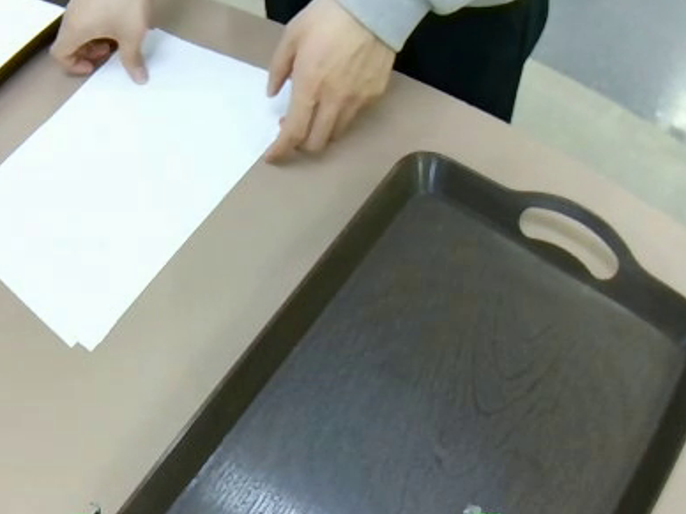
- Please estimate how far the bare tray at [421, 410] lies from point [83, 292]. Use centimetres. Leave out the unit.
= 28.0
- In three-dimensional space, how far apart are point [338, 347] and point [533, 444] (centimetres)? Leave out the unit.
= 15.3
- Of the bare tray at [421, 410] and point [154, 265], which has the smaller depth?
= bare tray at [421, 410]
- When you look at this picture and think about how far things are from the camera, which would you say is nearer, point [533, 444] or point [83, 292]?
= point [533, 444]
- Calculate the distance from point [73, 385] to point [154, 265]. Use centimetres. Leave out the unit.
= 11.5
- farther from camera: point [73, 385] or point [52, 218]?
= point [52, 218]
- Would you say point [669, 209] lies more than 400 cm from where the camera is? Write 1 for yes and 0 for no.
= 0
